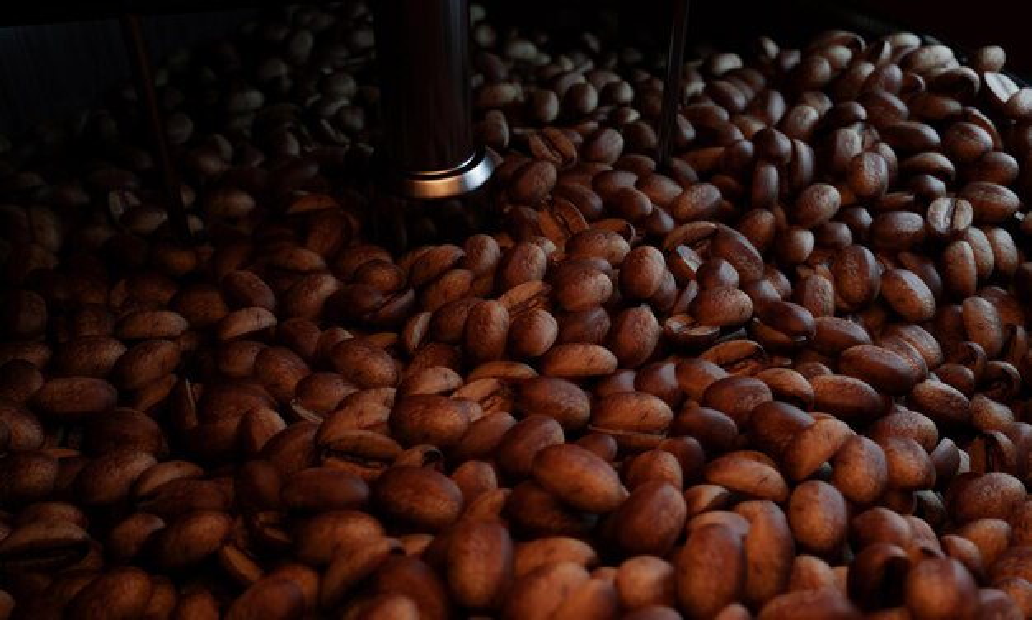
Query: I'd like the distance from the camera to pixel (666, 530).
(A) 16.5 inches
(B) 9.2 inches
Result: (B) 9.2 inches
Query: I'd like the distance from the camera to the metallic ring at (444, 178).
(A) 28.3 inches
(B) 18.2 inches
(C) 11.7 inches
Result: (C) 11.7 inches
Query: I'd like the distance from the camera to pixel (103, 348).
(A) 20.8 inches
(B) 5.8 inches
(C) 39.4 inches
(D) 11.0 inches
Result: (D) 11.0 inches
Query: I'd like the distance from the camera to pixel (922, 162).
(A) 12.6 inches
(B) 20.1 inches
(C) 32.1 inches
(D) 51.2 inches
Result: (A) 12.6 inches
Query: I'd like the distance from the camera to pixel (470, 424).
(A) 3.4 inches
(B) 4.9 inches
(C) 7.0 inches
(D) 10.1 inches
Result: (D) 10.1 inches
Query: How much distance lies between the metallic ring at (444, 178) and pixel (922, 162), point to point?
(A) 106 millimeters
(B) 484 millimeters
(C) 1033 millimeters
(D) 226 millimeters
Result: (A) 106 millimeters
